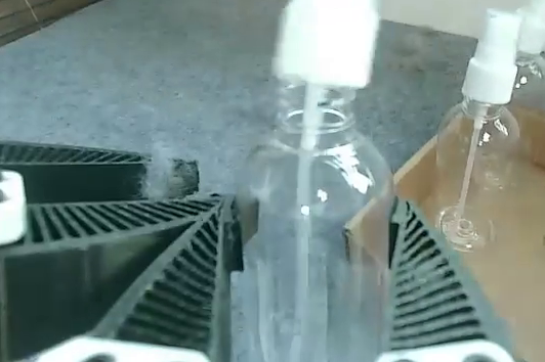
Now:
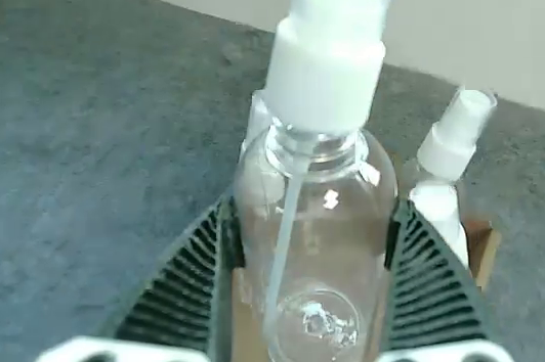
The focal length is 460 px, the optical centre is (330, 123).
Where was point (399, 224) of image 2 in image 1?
on the gripper
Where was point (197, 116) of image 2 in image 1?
[384, 98]
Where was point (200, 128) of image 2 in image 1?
[387, 107]
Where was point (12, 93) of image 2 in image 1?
[233, 78]
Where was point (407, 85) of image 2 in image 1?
out of view
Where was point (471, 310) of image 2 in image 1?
on the gripper
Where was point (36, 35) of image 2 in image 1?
[249, 38]
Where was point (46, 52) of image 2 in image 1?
[258, 50]
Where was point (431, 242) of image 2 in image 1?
on the gripper
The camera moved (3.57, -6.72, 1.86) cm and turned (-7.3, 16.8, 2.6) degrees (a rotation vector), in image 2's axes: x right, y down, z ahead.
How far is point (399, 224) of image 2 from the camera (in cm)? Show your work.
In image 1: it moves with the camera, so can't triangulate
Depth by eye: about 11.2 cm
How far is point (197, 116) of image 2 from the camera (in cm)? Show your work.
In image 1: (384, 98)
Lens distortion: small
With the camera's turn undone = (384, 98) rotated by (7.3, -16.8, -2.6) degrees = (245, 38)
Shift in y = 38 - 116 = -78 px
Pixels from centre = 38 - 123 = -85 px
Depth = (focal length * move down - pixels from centre * move ahead) / shift = (460 * (-6.72) - (-85) * 1.86) / (-78) = (-3091.2 - (-158.1)) / (-78) = -2933.1 / (-78) = 37.6 cm
